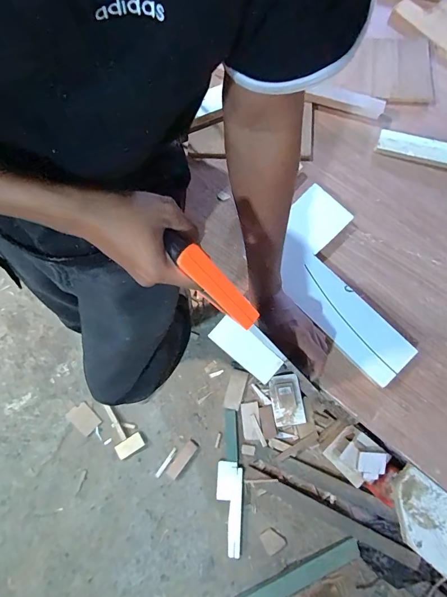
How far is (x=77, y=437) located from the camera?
120.9cm

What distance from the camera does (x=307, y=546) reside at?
1.103 m

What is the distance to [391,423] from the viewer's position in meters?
0.504

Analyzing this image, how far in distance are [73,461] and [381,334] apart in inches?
44.65

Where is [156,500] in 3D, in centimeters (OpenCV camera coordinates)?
(-22.2, 66.5, 115.8)

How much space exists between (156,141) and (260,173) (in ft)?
0.371

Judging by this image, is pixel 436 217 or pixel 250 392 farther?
pixel 250 392

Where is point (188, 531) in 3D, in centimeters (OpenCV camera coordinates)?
(-11.4, 75.3, 113.5)

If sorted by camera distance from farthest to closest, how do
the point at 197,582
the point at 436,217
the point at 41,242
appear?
1. the point at 197,582
2. the point at 436,217
3. the point at 41,242

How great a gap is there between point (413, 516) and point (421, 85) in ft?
2.298

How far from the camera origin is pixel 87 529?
1.151m

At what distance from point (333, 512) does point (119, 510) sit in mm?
690

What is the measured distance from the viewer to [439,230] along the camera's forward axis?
1.862 ft

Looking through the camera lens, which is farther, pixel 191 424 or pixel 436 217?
pixel 191 424

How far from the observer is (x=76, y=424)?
3.951 ft

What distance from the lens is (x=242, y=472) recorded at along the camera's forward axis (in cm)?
116.2

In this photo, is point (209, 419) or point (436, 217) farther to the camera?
point (209, 419)

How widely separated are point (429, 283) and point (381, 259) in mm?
80

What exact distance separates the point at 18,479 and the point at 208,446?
0.644 m

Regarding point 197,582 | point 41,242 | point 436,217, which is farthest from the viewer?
point 197,582

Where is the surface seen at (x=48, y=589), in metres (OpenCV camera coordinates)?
(-0.551, 0.912, 1.101)

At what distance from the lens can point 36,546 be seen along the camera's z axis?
113.8 centimetres

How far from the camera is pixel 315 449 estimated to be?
116.3 cm
